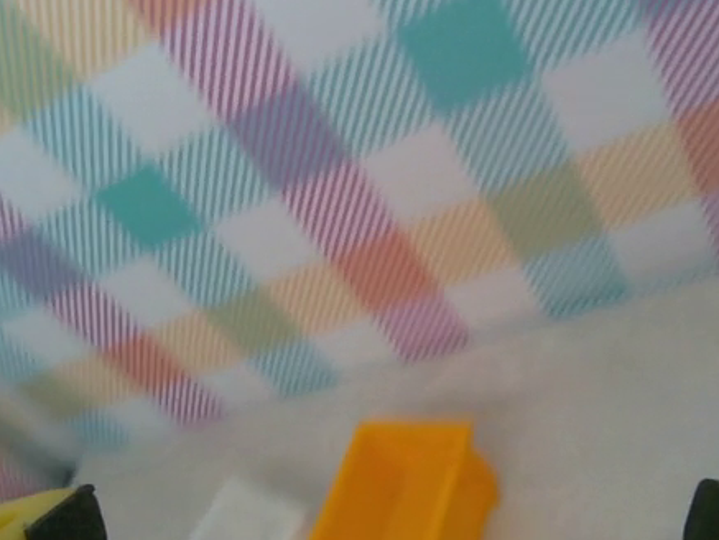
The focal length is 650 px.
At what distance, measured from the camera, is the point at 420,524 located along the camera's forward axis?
1.856ft

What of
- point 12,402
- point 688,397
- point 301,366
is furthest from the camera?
point 12,402

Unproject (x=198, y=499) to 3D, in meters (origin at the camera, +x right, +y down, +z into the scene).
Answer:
(-0.185, 0.264, 0.746)

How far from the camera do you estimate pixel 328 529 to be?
536 mm

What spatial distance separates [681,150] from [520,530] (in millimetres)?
350

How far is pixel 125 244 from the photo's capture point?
2.249 feet

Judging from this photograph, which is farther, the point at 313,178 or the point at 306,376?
the point at 306,376

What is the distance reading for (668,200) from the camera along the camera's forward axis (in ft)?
1.904

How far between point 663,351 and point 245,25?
45.0cm

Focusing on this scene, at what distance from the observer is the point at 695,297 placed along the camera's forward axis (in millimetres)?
580

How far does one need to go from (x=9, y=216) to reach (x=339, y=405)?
403 millimetres

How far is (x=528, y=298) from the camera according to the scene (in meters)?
0.672

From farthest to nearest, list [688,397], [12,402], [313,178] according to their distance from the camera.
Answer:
1. [12,402]
2. [313,178]
3. [688,397]

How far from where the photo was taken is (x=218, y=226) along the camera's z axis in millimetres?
658

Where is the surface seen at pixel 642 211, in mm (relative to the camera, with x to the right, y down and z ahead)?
(264, -54, 591)

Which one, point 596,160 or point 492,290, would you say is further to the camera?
point 492,290

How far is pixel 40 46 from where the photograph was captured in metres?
0.556

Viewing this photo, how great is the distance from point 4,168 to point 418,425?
0.469 meters

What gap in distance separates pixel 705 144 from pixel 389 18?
0.953ft

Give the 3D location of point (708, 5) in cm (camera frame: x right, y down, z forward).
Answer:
(26.3, -19.9, 47.5)

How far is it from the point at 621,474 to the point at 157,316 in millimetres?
517

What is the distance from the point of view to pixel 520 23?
1.638ft

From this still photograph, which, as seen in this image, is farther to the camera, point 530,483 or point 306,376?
point 306,376
